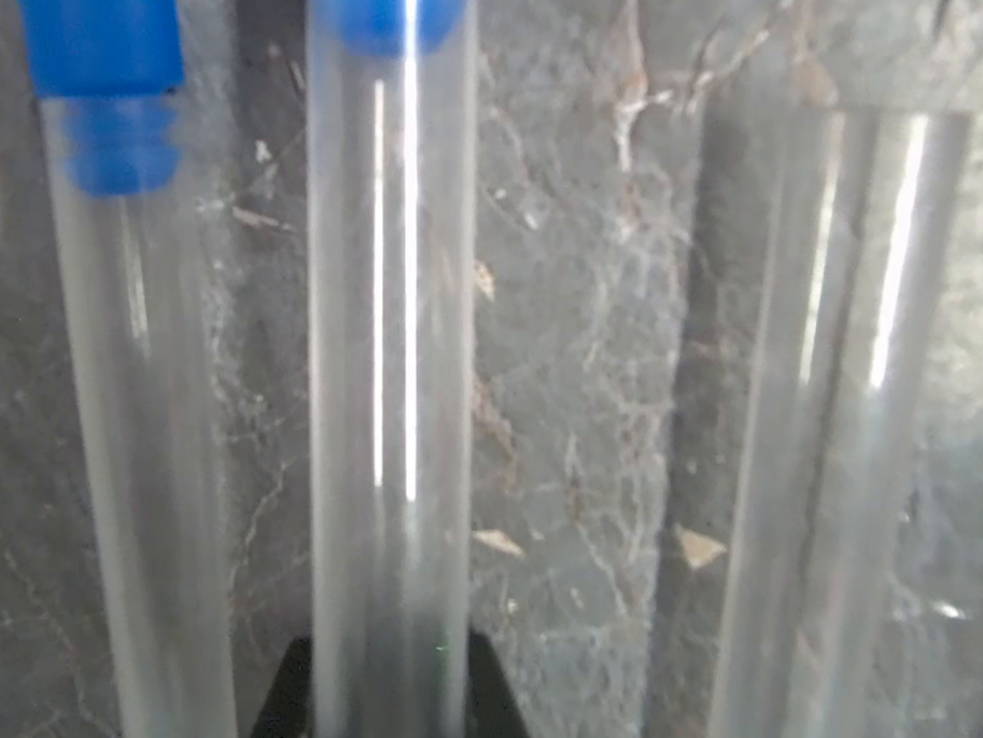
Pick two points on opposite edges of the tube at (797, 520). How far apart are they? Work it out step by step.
Physical span: about 1.8 cm
Edge pixels: (736, 510), (895, 537)
Span in pixels = sqrt((895 - 736)^2 + (537 - 510)^2) = 161 px
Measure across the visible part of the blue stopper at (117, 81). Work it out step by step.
Physical span: about 1.5 cm
Edge pixels: (37, 91), (183, 74)
Span in pixels = sqrt((183 - 37)^2 + (91 - 74)^2) = 147 px
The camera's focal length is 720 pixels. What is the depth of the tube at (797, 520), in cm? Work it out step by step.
Distance = focal length * physical span / span in pixels = 720 * 1.8 / 161 = 8.0 cm
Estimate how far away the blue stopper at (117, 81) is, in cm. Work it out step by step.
Distance = focal length * physical span / span in pixels = 720 * 1.5 / 147 = 7.3 cm
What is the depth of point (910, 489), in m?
0.08
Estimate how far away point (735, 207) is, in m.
0.08
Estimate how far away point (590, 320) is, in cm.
8.4
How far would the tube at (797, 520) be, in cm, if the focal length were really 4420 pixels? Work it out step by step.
Distance = focal length * physical span / span in pixels = 4420 * 1.8 / 161 = 49.4 cm
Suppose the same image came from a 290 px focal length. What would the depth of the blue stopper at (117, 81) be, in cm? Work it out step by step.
Distance = focal length * physical span / span in pixels = 290 * 1.5 / 147 = 3.0 cm
